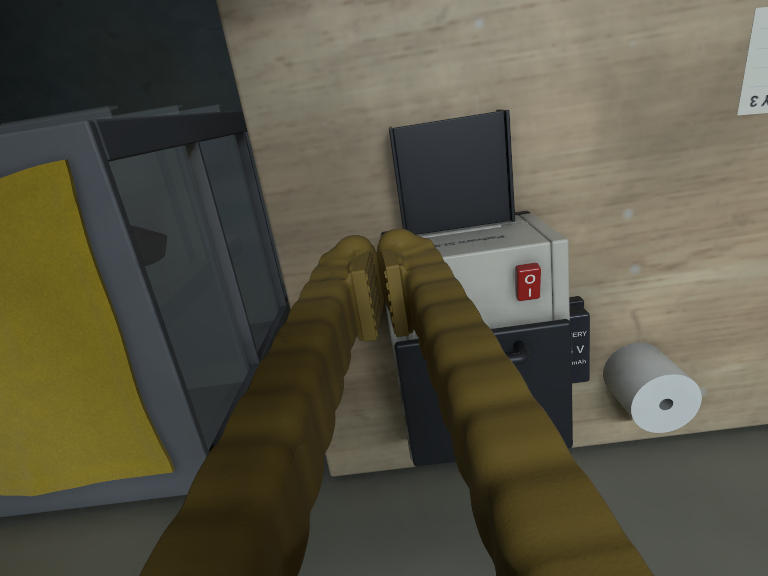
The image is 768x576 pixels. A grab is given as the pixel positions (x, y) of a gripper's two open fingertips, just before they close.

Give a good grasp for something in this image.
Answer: [[611, 412], [685, 357]]

